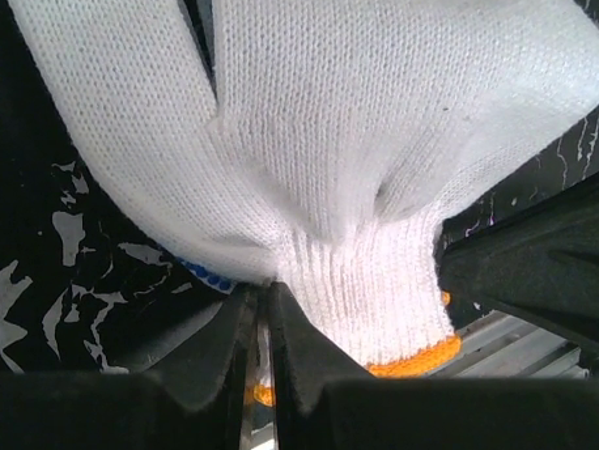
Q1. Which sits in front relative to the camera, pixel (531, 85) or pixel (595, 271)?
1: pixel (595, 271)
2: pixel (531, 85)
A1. 2: pixel (531, 85)

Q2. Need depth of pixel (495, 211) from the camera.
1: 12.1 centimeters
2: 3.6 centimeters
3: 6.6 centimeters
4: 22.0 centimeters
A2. 4: 22.0 centimeters

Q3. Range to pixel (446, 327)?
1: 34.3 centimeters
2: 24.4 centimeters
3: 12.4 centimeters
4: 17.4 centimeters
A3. 4: 17.4 centimeters

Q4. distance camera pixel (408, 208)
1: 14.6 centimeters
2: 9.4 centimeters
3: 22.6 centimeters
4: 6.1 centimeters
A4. 1: 14.6 centimeters

